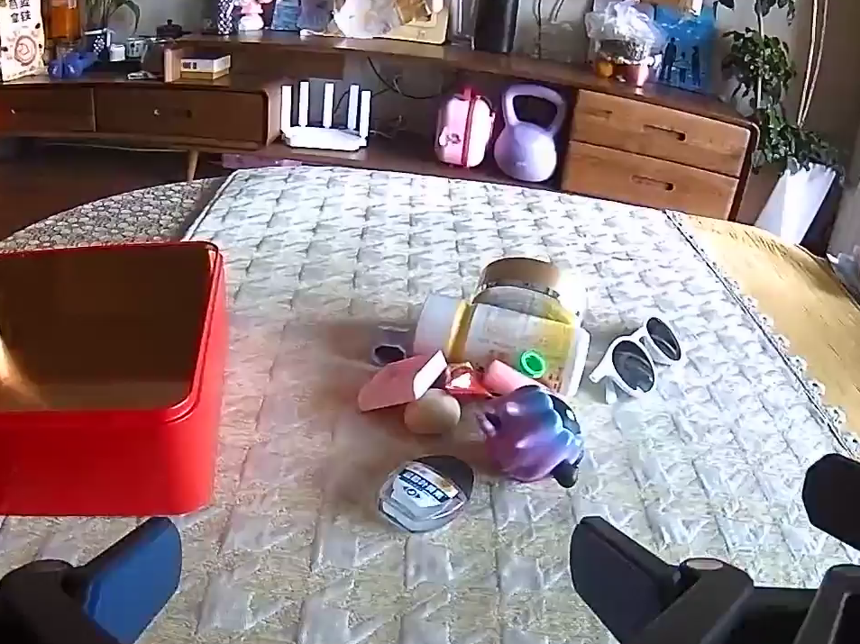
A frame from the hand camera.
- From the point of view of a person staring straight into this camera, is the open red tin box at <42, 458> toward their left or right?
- Right.
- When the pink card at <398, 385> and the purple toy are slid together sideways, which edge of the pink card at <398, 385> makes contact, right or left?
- Right.
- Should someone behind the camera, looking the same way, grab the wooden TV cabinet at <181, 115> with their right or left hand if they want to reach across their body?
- Right.
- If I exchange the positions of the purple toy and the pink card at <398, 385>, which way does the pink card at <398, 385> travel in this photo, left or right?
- Right.
